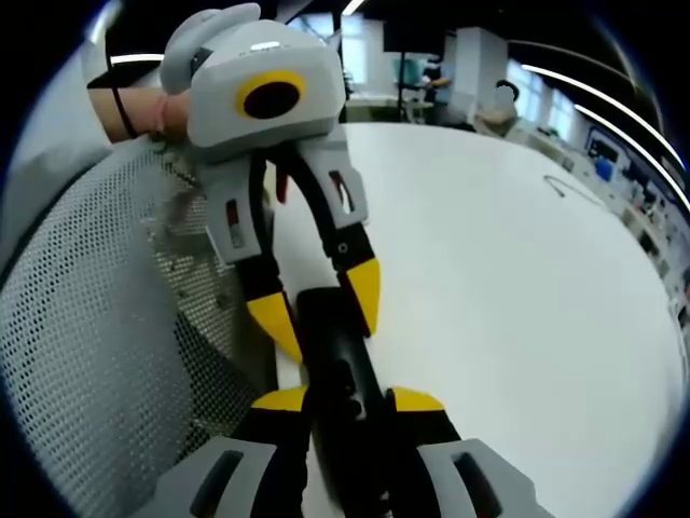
Relative to the camera, the spot at [249, 188] sits at a depth of 0.11 m.
Between the spot at [375, 260] and the spot at [297, 119], the more distant from the lens is the spot at [375, 260].
Measured from the camera, the spot at [449, 118] is 1.71 m away.
The distance between the lens and the spot at [474, 181] is 0.32 m.
Taking depth into account, the spot at [375, 260] and the spot at [425, 175] are 0.27 m apart.
The range from the camera to the spot at [371, 160] is 0.37 m.
Measured from the camera, the spot at [425, 175] is 0.33 m away.
